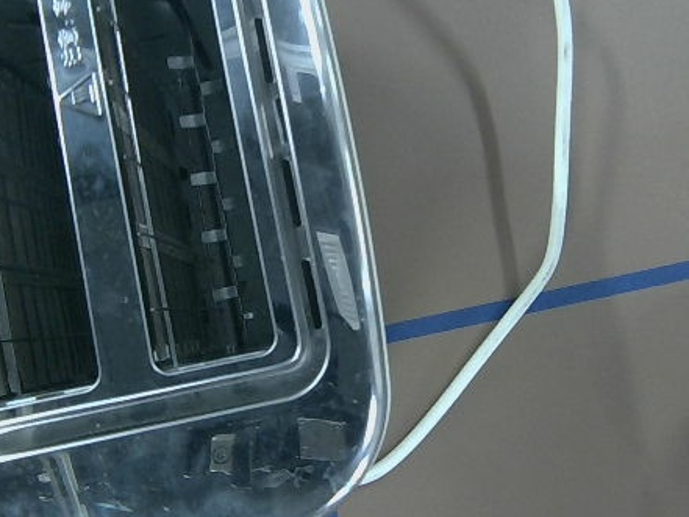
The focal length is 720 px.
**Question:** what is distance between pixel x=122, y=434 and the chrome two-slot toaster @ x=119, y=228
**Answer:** roughly 6.2 centimeters

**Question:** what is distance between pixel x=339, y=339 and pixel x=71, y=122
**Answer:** roughly 10.6 centimeters

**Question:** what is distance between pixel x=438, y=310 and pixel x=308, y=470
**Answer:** roughly 19.0 centimeters

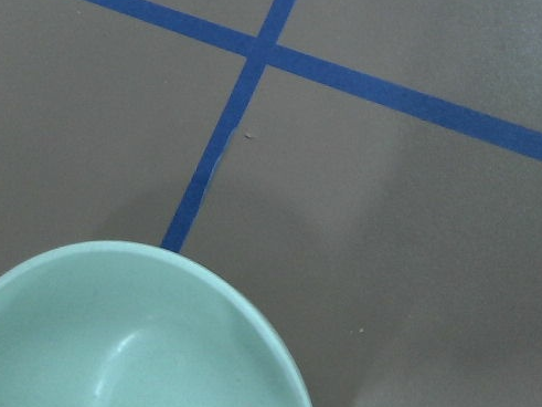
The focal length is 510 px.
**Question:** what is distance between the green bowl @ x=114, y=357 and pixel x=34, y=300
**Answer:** roughly 3.9 centimeters

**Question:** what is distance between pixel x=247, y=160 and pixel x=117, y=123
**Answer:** roughly 7.1 centimeters

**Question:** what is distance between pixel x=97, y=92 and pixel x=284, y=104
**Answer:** roughly 9.7 centimeters

